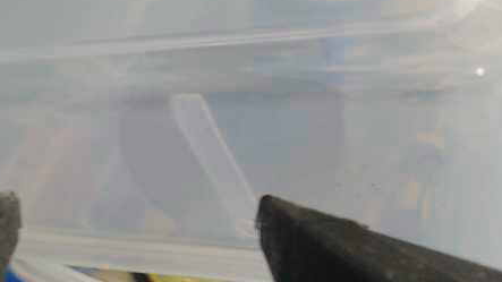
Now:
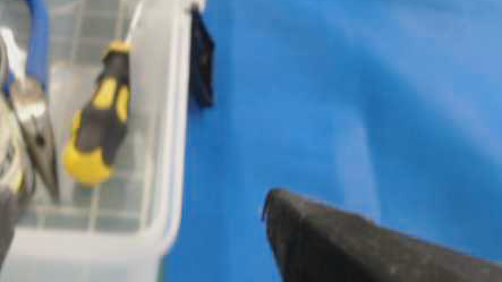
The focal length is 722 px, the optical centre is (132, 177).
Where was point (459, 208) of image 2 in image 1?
out of view
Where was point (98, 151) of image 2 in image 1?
hidden
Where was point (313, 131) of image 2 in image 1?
out of view
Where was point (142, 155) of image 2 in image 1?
hidden
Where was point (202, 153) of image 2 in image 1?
out of view
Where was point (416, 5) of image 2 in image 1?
out of view
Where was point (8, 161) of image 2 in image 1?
hidden
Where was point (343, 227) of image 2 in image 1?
on the gripper
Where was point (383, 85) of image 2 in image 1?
out of view
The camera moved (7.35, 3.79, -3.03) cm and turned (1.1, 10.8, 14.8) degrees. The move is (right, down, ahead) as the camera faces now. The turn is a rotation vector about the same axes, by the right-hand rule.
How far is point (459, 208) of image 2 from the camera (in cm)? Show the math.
Match in image 1: out of view, so can't triangulate
Depth ≈ 37.6 cm
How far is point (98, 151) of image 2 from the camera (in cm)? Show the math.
Match in image 1: hidden, so can't triangulate
Depth ≈ 35.2 cm
